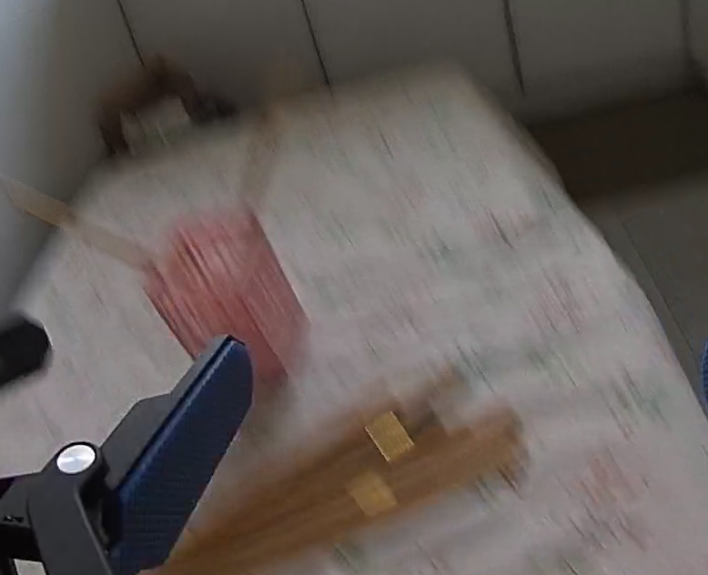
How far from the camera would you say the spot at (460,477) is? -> 294 millimetres
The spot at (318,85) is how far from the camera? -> 1120 millimetres
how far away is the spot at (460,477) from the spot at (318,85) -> 986 millimetres
